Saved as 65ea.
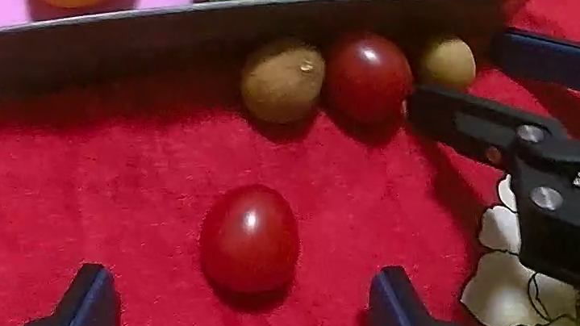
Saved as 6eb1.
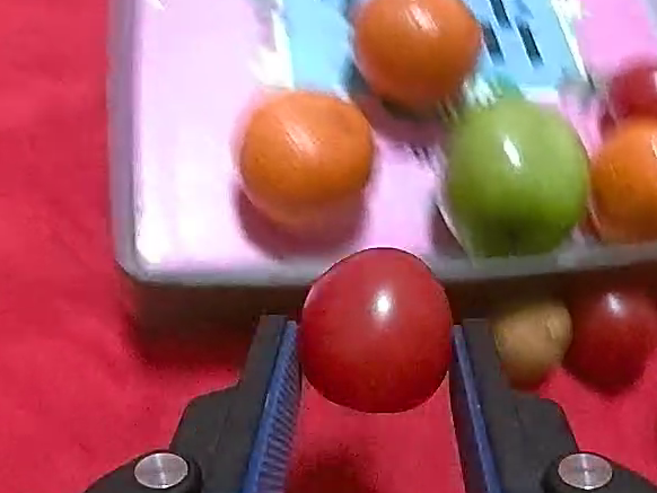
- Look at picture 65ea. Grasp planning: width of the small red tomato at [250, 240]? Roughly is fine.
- 0.03 metres
